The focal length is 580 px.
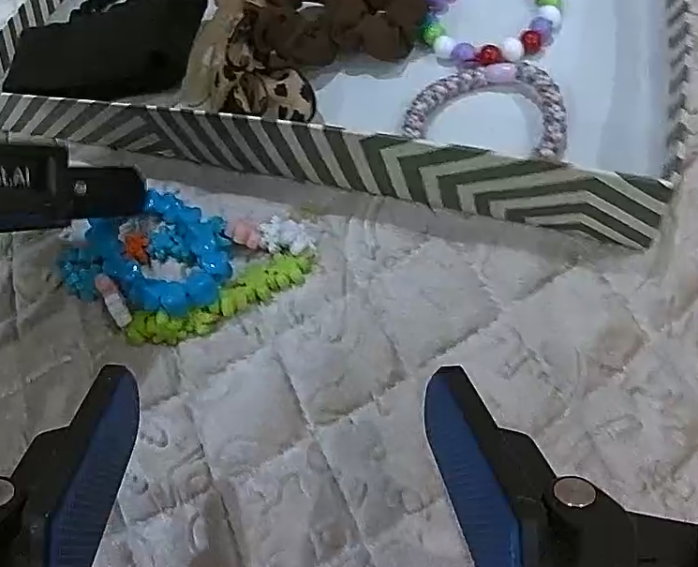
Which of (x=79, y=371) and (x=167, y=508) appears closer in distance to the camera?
(x=167, y=508)

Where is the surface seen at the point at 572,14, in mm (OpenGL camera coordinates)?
(98, 109, -212)

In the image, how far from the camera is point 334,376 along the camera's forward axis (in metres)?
0.170

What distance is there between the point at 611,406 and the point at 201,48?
19.1cm

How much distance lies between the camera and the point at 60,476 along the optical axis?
0.079 m

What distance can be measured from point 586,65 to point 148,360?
0.194m

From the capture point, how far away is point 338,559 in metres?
0.143

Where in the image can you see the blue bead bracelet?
(175, 256)

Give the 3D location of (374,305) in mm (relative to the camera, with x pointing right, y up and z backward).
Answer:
(8, -7, -179)

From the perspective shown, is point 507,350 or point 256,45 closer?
point 507,350

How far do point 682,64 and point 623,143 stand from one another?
37 millimetres

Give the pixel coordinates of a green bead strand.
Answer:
[231, 307]

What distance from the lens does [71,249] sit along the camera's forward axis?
0.671 feet

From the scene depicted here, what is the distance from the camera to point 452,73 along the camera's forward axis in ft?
0.695

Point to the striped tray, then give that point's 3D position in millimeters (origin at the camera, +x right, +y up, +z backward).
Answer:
(503, 190), at (45, 26, -163)

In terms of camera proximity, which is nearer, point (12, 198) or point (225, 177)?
point (12, 198)

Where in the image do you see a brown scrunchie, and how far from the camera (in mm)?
[344,22], 209 mm

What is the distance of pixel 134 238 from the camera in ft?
0.671

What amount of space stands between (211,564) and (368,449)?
0.056m

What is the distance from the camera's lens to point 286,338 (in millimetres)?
179

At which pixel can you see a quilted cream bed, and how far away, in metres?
(690, 317), 0.153 metres

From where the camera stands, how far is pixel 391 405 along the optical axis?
162 mm
